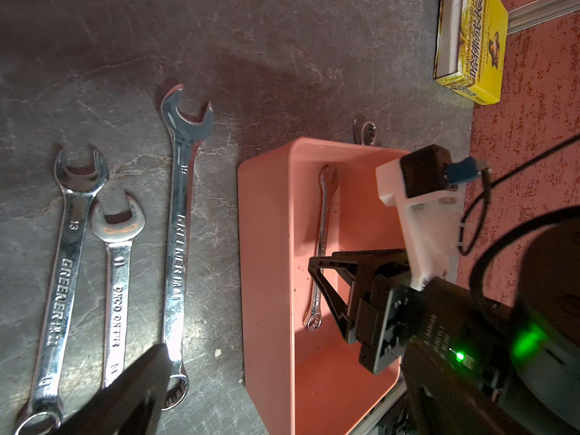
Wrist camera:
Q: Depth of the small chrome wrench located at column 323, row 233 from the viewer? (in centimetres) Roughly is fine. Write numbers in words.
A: Twenty-nine centimetres
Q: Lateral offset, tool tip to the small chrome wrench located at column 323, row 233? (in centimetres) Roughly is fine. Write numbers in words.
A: Four centimetres to the right
